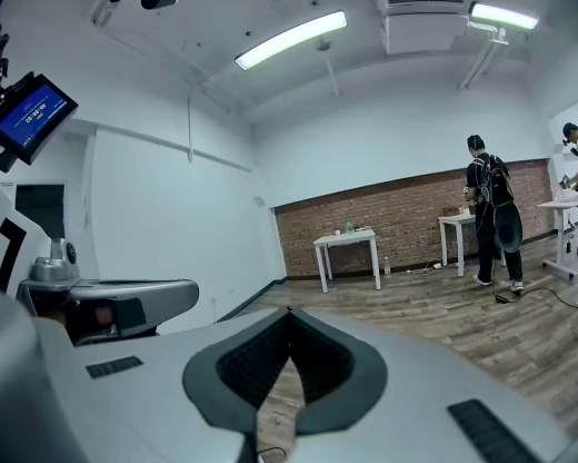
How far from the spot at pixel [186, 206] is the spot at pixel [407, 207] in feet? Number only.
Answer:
9.8
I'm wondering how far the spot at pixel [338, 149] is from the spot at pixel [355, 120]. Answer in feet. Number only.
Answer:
1.8
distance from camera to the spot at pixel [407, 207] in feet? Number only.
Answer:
7.3
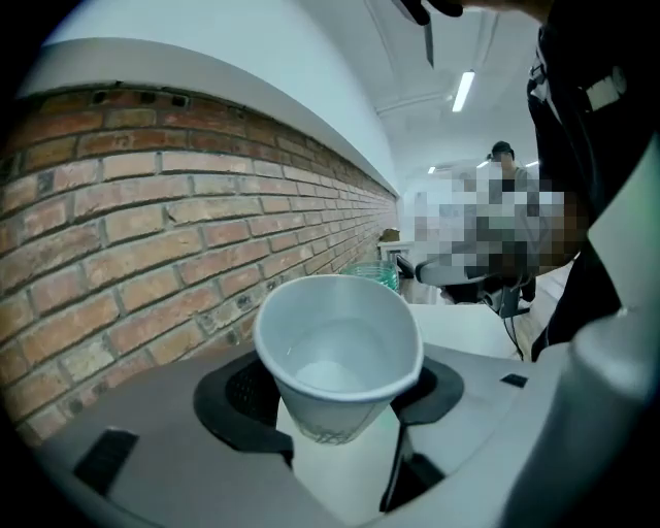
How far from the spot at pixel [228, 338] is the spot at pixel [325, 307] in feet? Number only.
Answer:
1.1
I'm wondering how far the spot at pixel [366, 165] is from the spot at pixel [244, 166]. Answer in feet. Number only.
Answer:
3.1
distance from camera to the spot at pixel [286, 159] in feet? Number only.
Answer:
1.6
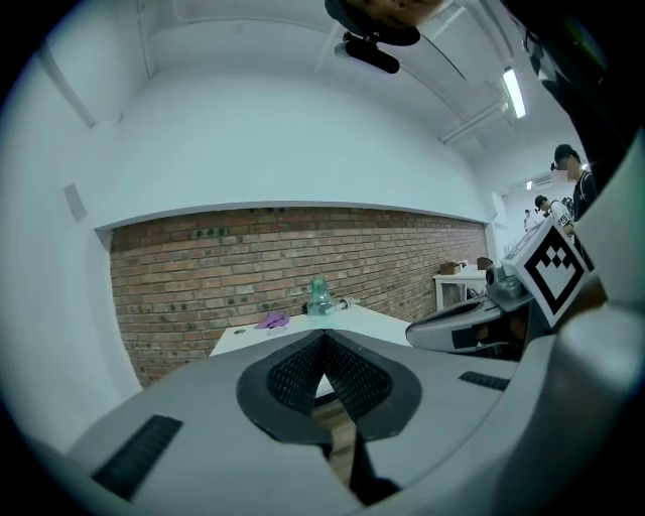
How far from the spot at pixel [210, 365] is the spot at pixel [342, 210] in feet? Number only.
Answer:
3.7
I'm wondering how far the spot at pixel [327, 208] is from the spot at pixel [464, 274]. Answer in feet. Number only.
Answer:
4.9
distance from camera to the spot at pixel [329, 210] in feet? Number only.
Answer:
3.4
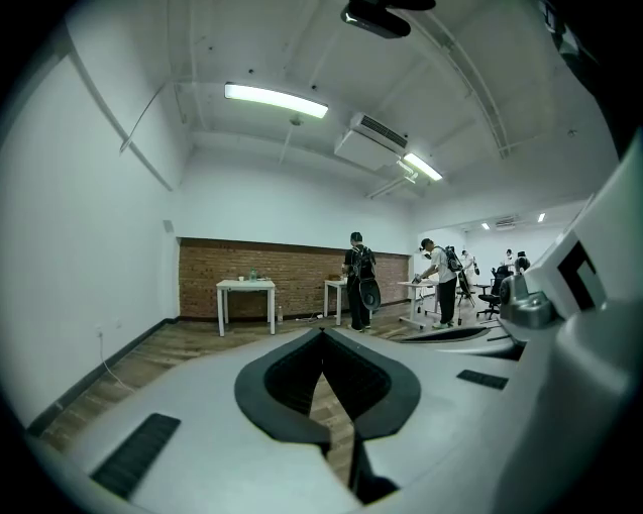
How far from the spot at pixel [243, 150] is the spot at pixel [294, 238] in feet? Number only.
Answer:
6.5
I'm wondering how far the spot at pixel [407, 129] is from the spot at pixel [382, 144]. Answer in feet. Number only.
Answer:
2.8
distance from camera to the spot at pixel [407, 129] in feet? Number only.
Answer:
6.6
